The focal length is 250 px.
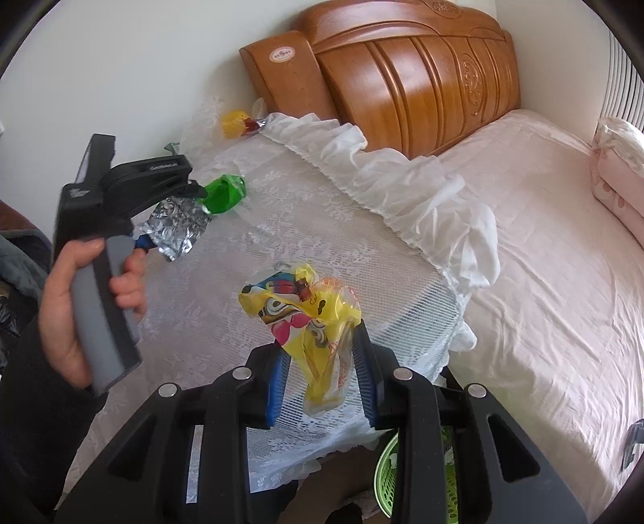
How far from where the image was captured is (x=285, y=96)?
1.469 ft

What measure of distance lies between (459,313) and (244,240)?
24.1 cm

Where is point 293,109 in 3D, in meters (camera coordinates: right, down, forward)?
(-0.062, -0.349, 0.474)

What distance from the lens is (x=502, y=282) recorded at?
18.44 inches

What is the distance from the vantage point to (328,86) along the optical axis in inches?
18.55

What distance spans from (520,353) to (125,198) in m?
0.658

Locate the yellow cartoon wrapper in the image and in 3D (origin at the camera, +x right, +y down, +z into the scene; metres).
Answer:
(306, 310), at (-0.006, 0.019, 0.105)

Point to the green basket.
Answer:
[389, 476]

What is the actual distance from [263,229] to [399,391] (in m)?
0.242

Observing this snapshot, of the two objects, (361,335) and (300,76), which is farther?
(300,76)

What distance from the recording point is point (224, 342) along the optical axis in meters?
0.209

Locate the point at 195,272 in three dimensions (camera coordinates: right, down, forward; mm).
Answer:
(-150, 8, 269)

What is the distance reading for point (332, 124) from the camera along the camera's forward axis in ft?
1.151

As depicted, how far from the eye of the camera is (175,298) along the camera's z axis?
10.04 inches

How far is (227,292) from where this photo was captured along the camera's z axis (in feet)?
0.789

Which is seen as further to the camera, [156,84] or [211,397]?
[156,84]

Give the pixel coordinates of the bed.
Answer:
(543,262)

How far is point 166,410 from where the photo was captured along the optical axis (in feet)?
0.177

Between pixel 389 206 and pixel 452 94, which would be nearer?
pixel 389 206

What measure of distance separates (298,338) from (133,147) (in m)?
0.625
